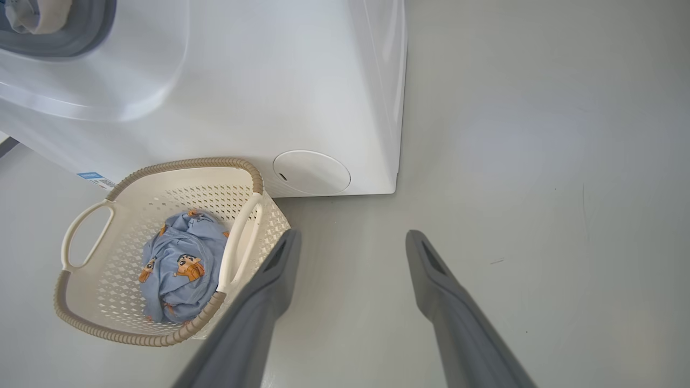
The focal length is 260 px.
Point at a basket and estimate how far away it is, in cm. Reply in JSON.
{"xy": [212, 185], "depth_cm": 39.5}
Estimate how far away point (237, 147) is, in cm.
33.2
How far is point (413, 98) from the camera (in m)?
0.49
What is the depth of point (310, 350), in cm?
32.5
